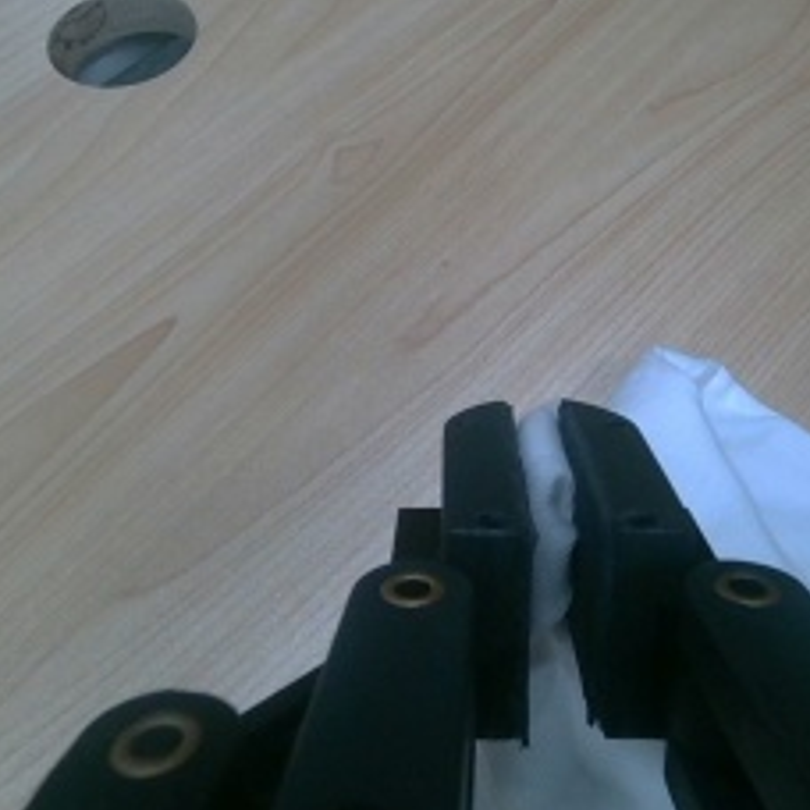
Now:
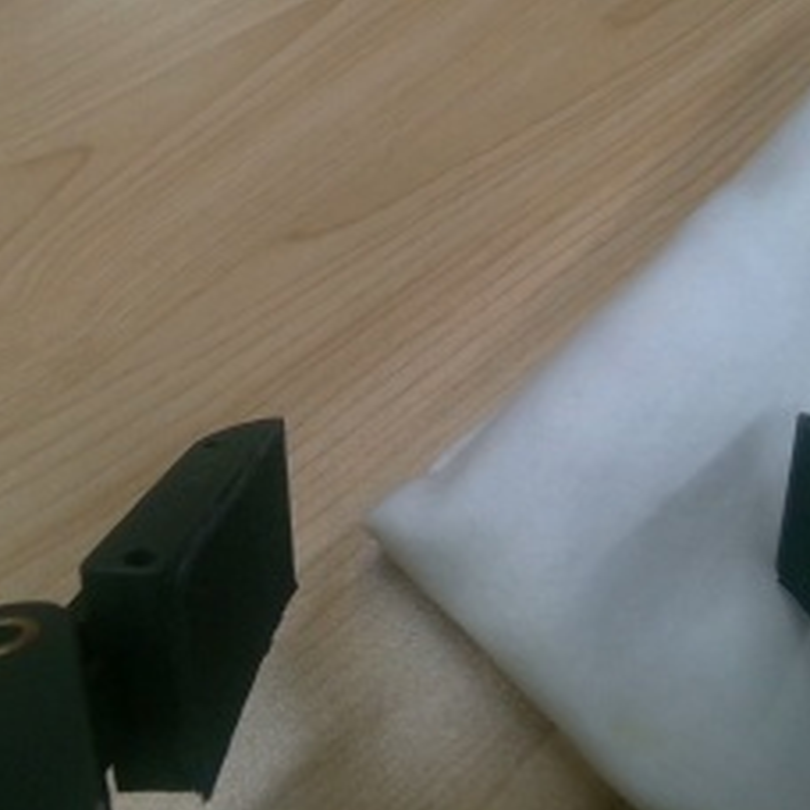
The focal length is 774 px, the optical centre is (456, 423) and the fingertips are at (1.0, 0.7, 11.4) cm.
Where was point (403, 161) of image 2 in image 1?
[223, 506]
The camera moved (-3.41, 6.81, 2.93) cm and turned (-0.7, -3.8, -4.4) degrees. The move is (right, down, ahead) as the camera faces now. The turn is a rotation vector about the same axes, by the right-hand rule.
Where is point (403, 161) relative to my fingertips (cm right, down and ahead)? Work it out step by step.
Match in image 1: (223, 506)
Lens distortion: small
Corrected for the turn = (223, 506) rotated by (0.7, 3.8, 4.4) degrees = (273, 479)
Parallax in y = 479 - 161 = 318 px
Pixels from centre = 479 - 423 = 56 px
Depth = (focal length * move down - pixels from centre * move ahead) / parallax = (774 * 6.81 - 56 * 2.93) / 318 = (5270.94 - 164.08) / 318 = 5106.86 / 318 = 16.1 cm
Right of the camera = (x - centre x) * depth / focal length = (403 - 456) * 16.1 / 774 = -1.1 cm
Down from the camera = (y - centre y) * depth / focal length = (161 - 423) * 16.1 / 774 = -5.4 cm
Offset = (right, down, depth) - fingertips = (-1.1, -5.4, 16.1) - (1.0, 0.7, 11.4) = (-2.1, -6.1, 4.7) cm
Between the fingers? no
